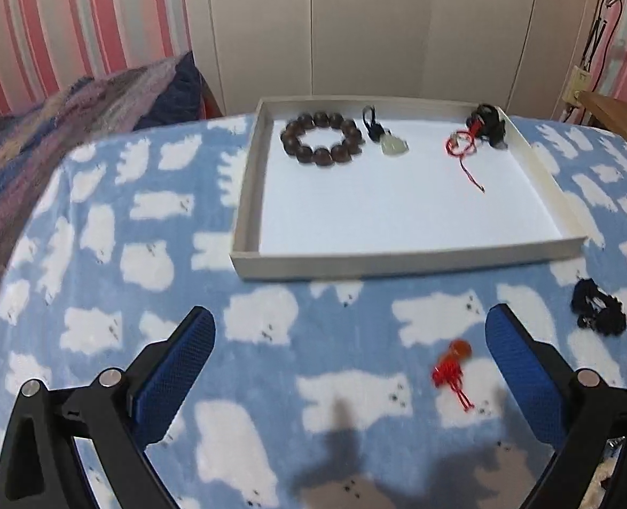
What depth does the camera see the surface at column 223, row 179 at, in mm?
The distance from the camera to the surface at column 223, row 179 is 333 millimeters.
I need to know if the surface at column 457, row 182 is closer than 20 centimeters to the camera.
no
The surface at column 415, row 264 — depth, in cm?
The surface at column 415, row 264 appears at a camera distance of 25.0 centimeters.
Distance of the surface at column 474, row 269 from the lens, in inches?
The distance from the camera to the surface at column 474, row 269 is 10.4 inches.
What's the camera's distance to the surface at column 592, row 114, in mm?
From the lens, the surface at column 592, row 114 is about 519 millimeters away.
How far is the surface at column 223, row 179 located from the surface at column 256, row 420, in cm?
The vector from the surface at column 223, row 179 to the surface at column 256, row 420 has a length of 23.8 centimeters.
